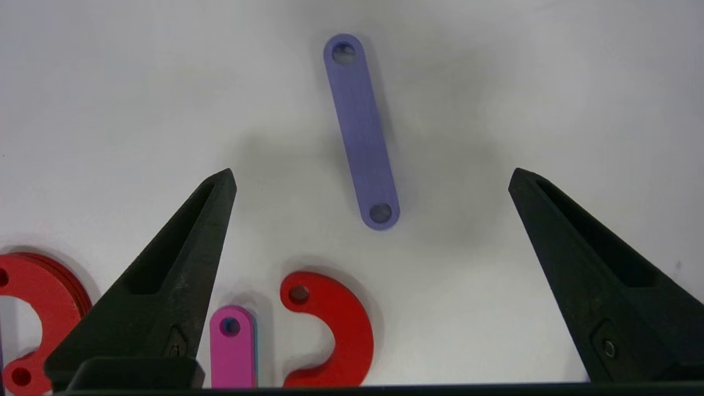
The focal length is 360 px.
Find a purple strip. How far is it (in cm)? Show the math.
Location: (361, 127)
Opposite edges: (339, 34), (385, 229)
Apparent span = sqrt((385 - 339)^2 + (229 - 34)^2) = 200 px
Actual span ≈ 8.8 cm
Distance = focal length * actual span / apparent span = 360 * 8.8 / 200 = 15.8 cm
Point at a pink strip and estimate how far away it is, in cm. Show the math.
Location: (233, 352)
Opposite edges: (210, 347), (255, 346)
Apparent span = sqrt((255 - 210)^2 + (347 - 346)^2) = 45 px
Actual span ≈ 2.1 cm
Distance = focal length * actual span / apparent span = 360 * 2.1 / 45 = 16.8 cm
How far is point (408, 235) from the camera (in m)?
0.17
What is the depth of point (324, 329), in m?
0.17
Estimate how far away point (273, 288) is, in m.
0.17
